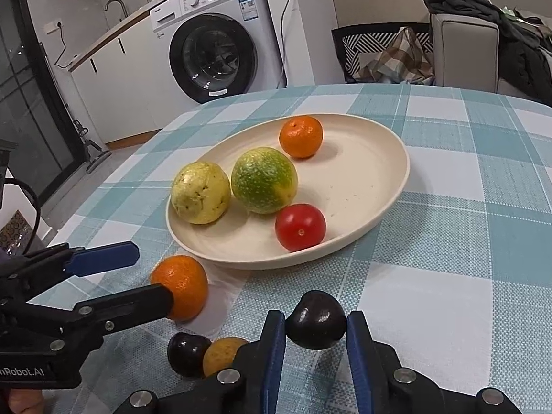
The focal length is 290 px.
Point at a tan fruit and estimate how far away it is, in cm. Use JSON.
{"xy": [224, 355], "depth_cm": 12.5}
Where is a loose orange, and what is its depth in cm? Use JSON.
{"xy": [182, 286], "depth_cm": 15.3}
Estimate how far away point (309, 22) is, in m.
0.954
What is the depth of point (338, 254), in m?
0.188
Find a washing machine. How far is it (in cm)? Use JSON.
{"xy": [215, 58], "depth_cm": 120.9}
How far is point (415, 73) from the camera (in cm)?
122.1
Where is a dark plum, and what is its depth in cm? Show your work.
Location: (316, 319)
Edge pixels: (301, 346), (335, 298)
Size in pixels = sqrt((335 - 301)^2 + (346 - 298)^2) = 59 px
Real size ≈ 2.5 cm
Depth = focal length * real size / size in pixels = 290 * 2.5 / 59 = 12.3 cm
